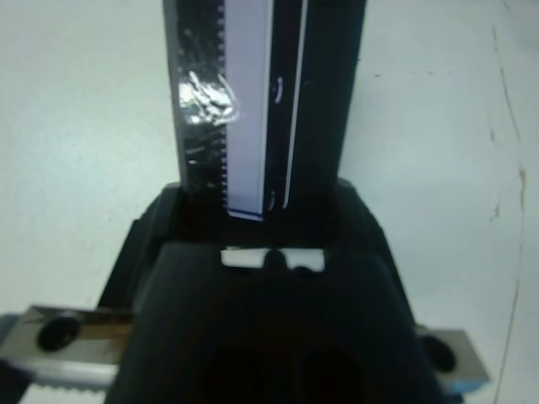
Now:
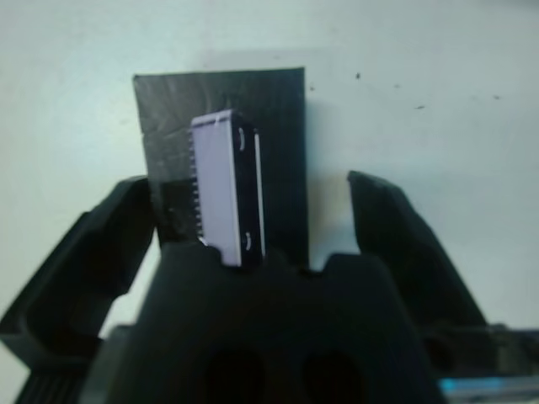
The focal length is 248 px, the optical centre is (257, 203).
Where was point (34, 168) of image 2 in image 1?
[88, 98]
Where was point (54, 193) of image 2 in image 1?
[100, 118]
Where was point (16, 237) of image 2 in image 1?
[57, 153]
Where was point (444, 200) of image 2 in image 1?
[393, 141]
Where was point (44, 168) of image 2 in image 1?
[96, 99]
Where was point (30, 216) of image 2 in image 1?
[75, 135]
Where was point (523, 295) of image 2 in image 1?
[466, 223]
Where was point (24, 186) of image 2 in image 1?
[76, 111]
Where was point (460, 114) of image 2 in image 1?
[397, 83]
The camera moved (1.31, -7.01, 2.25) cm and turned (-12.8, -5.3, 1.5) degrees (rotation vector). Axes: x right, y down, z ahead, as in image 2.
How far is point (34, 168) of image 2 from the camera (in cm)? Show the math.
Match in image 1: (88, 98)
Lens distortion: small
With the camera's turn undone = (88, 98) rotated by (12.8, 5.3, -1.5) degrees = (98, 39)
Shift in y = 39 - 168 = -129 px
Pixels from centre = 39 - 203 = -164 px
Depth = (focal length × move down - pixels from centre × move ahead) / shift = (248 × (-7.01) - (-164) × 2.25) / (-129) = (-1738.48 - (-369)) / (-129) = -1369.48 / (-129) = 10.6 cm
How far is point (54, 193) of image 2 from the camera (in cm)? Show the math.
Match in image 1: (100, 118)
Lens distortion: small
With the camera's turn undone = (100, 118) rotated by (12.8, 5.3, -1.5) degrees = (113, 61)
Shift in y = 61 - 193 = -132 px
Pixels from centre = 61 - 203 = -142 px
Depth = (focal length × move down - pixels from centre × move ahead) / shift = (248 × (-7.01) - (-142) × 2.25) / (-132) = (-1738.48 - (-319.5)) / (-132) = -1418.98 / (-132) = 10.7 cm
